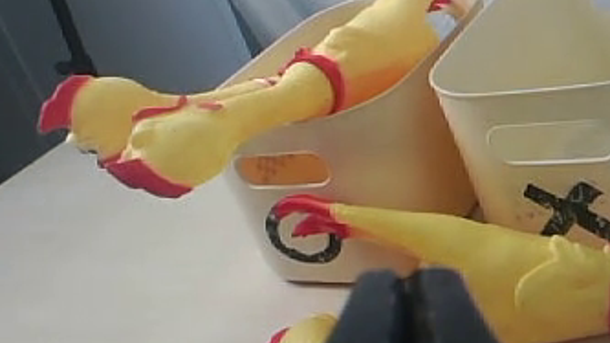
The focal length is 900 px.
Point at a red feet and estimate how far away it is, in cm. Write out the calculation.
Pixel: (57, 109)
Edge pixels: (46, 133), (77, 75)
Size in the image = sqrt((77 - 46)^2 + (133 - 75)^2) = 66 px
Real size ≈ 4.0 cm
Distance from the camera = focal length * real size / size in the image = 900 * 4.0 / 66 = 54.5 cm
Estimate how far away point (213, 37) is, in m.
1.358
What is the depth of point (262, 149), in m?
0.612
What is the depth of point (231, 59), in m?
1.362
